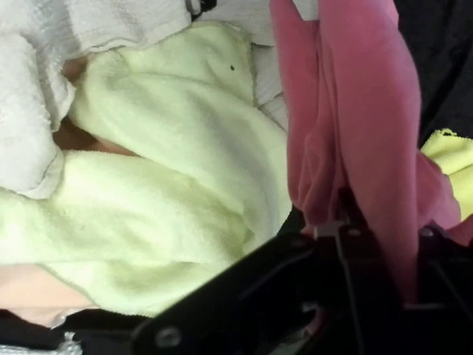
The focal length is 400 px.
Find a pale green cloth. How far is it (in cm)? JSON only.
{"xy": [151, 219], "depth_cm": 29.3}
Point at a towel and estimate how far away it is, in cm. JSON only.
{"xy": [37, 13], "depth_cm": 23.6}
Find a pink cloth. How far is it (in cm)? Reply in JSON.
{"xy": [17, 288], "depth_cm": 30.3}
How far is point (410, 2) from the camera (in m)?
0.37
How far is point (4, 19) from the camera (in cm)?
23.3
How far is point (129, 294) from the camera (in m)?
0.29
